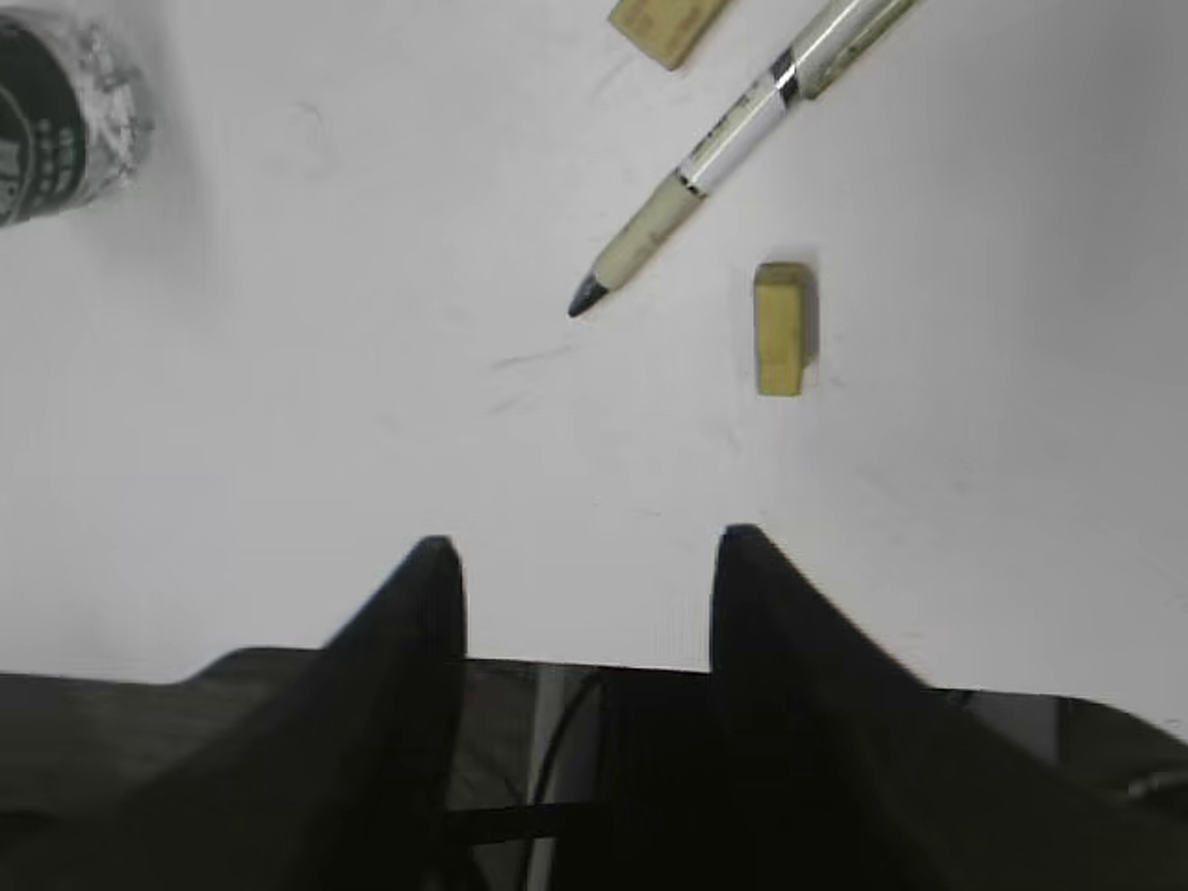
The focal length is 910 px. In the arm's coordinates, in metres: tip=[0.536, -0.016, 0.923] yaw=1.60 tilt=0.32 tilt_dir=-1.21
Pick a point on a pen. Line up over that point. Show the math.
Pen: pixel (826, 60)
Spot straight below the gripper: (745, 237)
Offset right in the picture: about 0.015 m
Offset up in the picture: about 0.045 m
Picture right, in the arm's axes = (cos(yaw), sin(yaw)) = (cos(1.60), sin(1.60)) = (-0.029, 1.000)
Picture up, in the arm's axes = (-sin(yaw), cos(yaw)) = (-1.000, -0.029)
Move = offset right * picture right + offset up * picture up = 0.015 * (-0.029, 1.000) + 0.045 * (-1.000, -0.029) = (-0.045, 0.014) m
New position = tip + move = (0.536, -0.016) + (-0.045, 0.014) = (0.491, -0.002) m
Length of the move = sqrt((-0.045)^2 + 0.014^2) = 0.047 m
Already lined up (within 0.02 m)? 0.047 >= 0.02, so no
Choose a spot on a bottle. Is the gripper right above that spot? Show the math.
Bottle: pixel (77, 116)
Spot straight below the gripper: (745, 237)
Offset right in the picture: about -0.182 m
Offset up in the picture: about 0.024 m
Picture right, in the arm's axes = (cos(yaw), sin(yaw)) = (cos(1.60), sin(1.60)) = (-0.029, 1.000)
Picture up, in the arm's axes = (-sin(yaw), cos(yaw)) = (-1.000, -0.029)
Move = offset right * picture right + offset up * picture up = -0.182 * (-0.029, 1.000) + 0.024 * (-1.000, -0.029) = (-0.019, -0.183) m
New position = tip + move = (0.536, -0.016) + (-0.019, -0.183) = (0.517, -0.199) m
Length of the move = sqrt((-0.019)^2 + (-0.183)^2) = 0.184 m
Lined up (within 0.02 m)? 0.184 >= 0.02, so no
